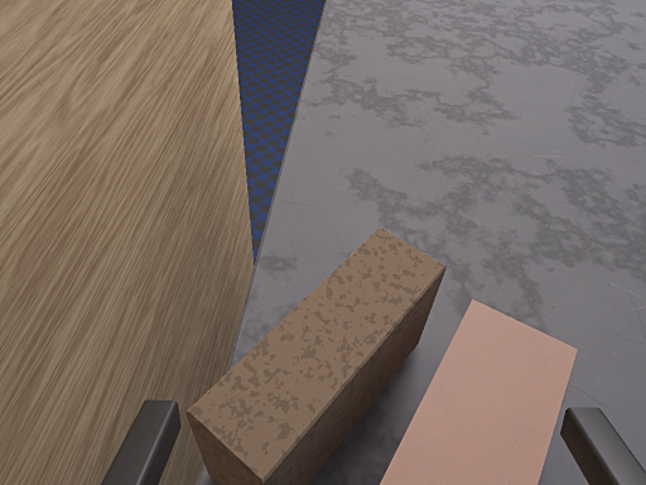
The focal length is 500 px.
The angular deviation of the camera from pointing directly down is 42 deg.
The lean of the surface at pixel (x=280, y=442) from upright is 90 deg.
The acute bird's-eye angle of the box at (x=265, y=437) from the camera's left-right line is 51 deg.
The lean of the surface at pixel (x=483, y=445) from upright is 90 deg.
